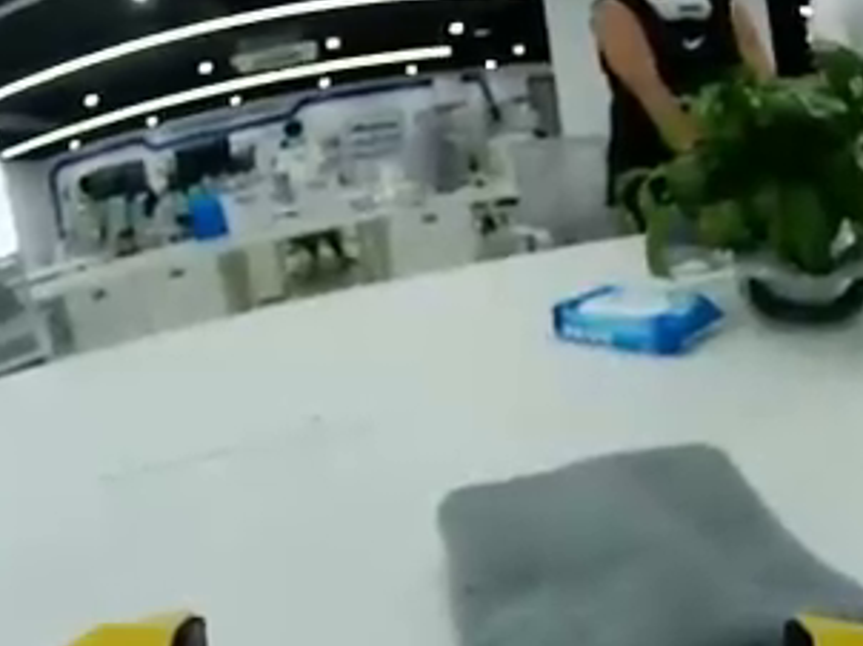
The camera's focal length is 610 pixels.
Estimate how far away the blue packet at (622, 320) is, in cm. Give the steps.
Physical size ≈ 18.5 cm
Opposite edges: (552, 320), (718, 320)
Apparent size = 718 - 552 = 166 px
Distance from the camera = focal length · physical size / apparent size = 610 · 18.5 / 166 = 68.0 cm
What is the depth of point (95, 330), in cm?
231.8
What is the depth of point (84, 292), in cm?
228.1
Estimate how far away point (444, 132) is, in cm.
344.7
